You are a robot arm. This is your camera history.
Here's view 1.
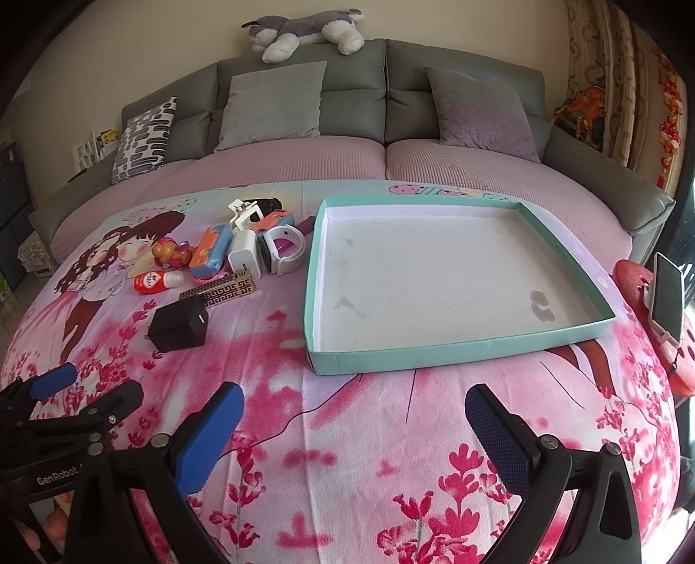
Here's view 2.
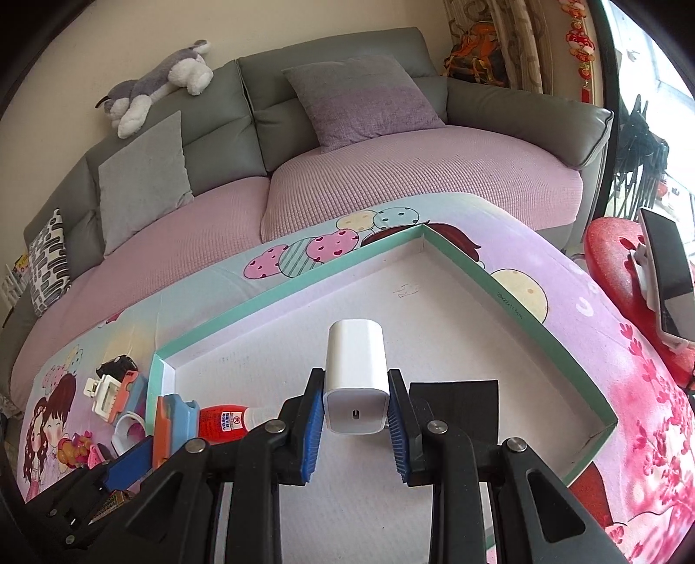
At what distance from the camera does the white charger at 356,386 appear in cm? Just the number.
10.3
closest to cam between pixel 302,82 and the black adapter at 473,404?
black adapter at 473,404
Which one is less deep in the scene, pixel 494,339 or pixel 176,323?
pixel 494,339
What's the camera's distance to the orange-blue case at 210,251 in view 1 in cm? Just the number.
25.0
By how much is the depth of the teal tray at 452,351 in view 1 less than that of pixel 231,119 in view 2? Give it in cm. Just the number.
53.6
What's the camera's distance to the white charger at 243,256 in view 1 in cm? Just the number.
24.7
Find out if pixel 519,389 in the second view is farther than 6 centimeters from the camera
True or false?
true
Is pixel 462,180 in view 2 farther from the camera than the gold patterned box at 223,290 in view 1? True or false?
true
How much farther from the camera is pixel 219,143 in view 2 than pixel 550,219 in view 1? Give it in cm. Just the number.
34.1
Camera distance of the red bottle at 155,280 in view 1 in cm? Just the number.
24.9
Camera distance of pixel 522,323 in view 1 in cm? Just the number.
20.6
